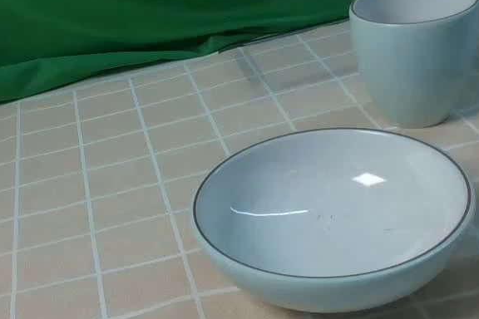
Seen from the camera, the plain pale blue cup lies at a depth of 42.6 cm.
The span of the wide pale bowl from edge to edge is 12.0 cm.
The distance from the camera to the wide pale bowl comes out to 40.1 cm.
